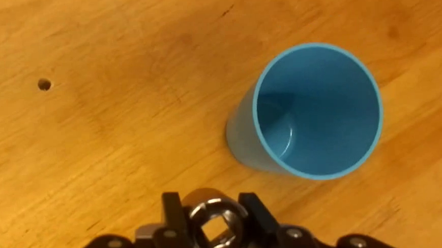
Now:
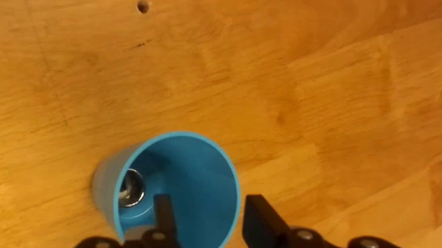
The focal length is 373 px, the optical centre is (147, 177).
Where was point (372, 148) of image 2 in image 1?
out of view
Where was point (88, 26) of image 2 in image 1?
[176, 13]
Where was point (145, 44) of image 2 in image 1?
[229, 11]
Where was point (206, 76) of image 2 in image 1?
[297, 19]
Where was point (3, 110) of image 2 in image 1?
[127, 104]
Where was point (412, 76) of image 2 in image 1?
out of view
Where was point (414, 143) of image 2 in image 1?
out of view
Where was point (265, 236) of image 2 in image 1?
on the gripper
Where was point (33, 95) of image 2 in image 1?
[147, 85]
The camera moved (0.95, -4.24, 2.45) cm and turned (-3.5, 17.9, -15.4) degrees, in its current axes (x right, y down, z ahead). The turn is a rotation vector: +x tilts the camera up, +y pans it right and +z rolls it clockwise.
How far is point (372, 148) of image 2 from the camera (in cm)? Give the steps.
Same point in image 1: out of view, so can't triangulate
Depth ≈ 37.7 cm
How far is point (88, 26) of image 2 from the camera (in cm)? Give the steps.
Same point in image 1: (176, 13)
Lens distortion: small
Corrected for the turn = (176, 13) rotated by (3.5, -17.9, 15.4) degrees = (106, -18)
Disparity in y = -18 - 26 = -44 px
Pixels from centre = -18 - 177 = -195 px
Depth = (focal length × move down - pixels from centre × move ahead) / disparity = (373 × (-4.24) - (-195) × 2.45) / (-44) = (-1581.52 - (-477.75)) / (-44) = -1103.77 / (-44) = 25.1 cm
